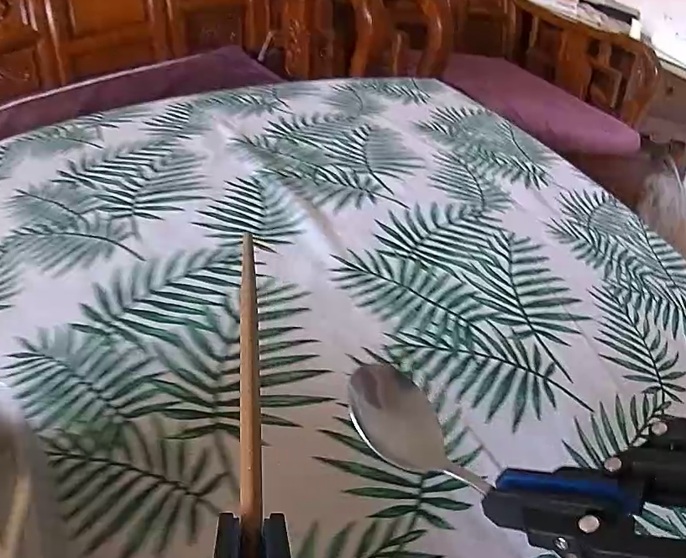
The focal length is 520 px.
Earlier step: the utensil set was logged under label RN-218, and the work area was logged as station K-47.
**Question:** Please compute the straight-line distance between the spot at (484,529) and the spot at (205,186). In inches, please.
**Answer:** 12.7 inches

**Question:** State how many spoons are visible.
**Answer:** One spoon

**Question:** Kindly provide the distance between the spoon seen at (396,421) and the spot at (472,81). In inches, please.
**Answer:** 39.5 inches

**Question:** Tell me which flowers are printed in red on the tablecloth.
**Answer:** The tablecloth has no red flowers; it is printed with green palm-like leaves.

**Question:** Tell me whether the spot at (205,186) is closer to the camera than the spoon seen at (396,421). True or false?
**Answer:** false

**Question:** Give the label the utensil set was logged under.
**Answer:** RN-218

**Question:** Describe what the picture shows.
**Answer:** A pointed wooden stick and a metal spoon are held by black grippers above a white table covering with green leaf prints, with carved wooden seating and purple cushions behind.

